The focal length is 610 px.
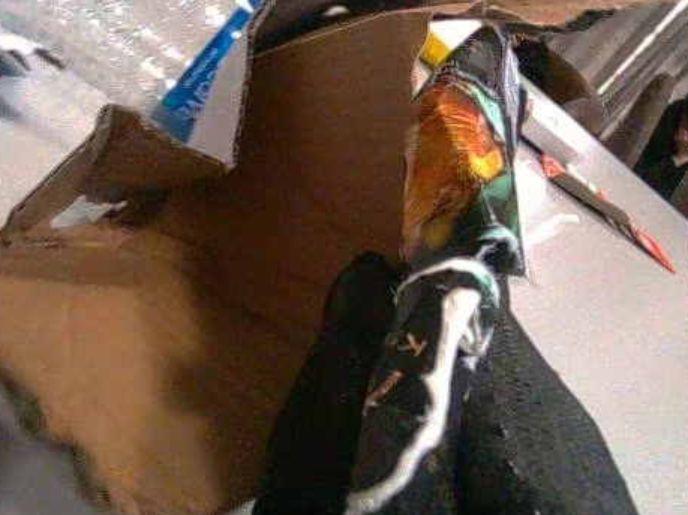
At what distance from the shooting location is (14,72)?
0.169 m

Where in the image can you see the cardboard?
(231, 298)

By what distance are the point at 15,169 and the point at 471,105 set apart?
0.366 feet

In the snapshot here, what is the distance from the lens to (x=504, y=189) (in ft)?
0.234

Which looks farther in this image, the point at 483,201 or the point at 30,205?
the point at 30,205

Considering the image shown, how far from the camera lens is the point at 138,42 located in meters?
0.195

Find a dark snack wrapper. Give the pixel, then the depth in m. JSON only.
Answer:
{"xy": [460, 162], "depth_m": 0.070}

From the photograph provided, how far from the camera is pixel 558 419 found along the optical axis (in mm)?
62

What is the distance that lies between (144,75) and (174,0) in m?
0.026

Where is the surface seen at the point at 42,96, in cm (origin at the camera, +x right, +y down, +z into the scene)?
(-8.4, -4.5, 16.9)

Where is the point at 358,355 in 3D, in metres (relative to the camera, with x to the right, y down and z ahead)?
(0.002, 0.011, 0.069)

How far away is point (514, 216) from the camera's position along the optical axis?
70mm

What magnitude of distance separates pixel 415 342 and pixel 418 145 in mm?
27

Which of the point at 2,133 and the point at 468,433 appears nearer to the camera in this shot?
the point at 468,433

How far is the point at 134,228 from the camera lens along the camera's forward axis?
14.3 cm

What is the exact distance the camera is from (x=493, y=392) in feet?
0.199

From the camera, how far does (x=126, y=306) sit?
4.55 inches

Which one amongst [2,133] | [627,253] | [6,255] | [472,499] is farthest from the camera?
[627,253]
